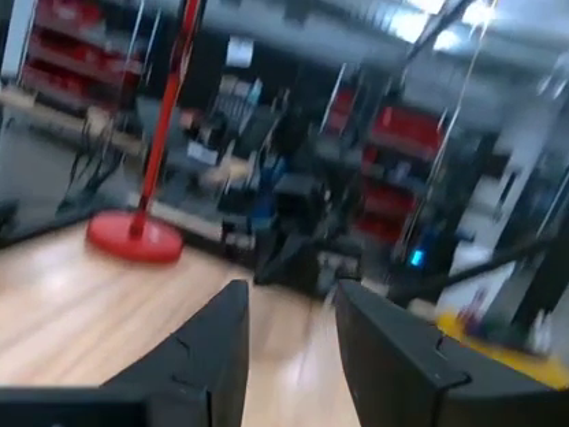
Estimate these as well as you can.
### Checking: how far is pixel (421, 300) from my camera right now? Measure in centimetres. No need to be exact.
~74 centimetres

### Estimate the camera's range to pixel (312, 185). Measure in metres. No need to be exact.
~0.52 metres

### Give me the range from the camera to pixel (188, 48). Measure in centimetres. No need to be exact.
~57 centimetres

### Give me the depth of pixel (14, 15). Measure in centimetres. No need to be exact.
~465 centimetres

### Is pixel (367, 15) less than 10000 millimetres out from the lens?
yes

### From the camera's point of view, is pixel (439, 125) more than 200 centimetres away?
yes

